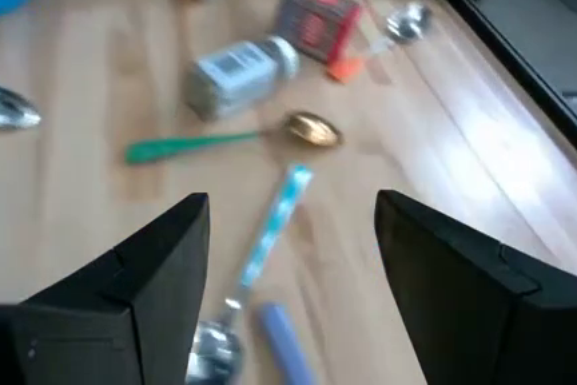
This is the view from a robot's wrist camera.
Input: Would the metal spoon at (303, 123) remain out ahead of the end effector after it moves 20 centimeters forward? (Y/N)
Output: Y
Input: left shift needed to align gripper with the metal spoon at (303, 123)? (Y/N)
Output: N
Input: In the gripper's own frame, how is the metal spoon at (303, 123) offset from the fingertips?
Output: 2.7 centimeters right, then 6.9 centimeters down, then 28.2 centimeters forward
